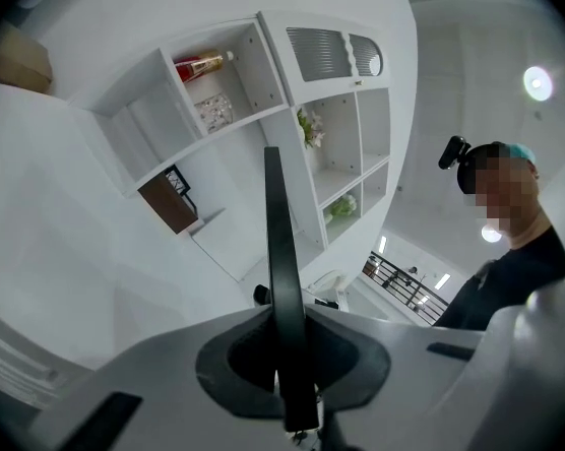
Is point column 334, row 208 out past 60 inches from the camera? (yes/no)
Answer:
No.
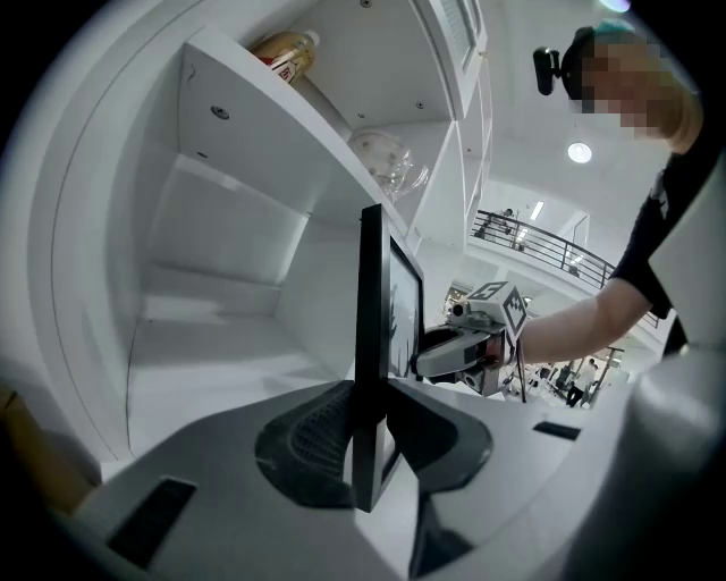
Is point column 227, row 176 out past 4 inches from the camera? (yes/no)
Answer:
Yes.
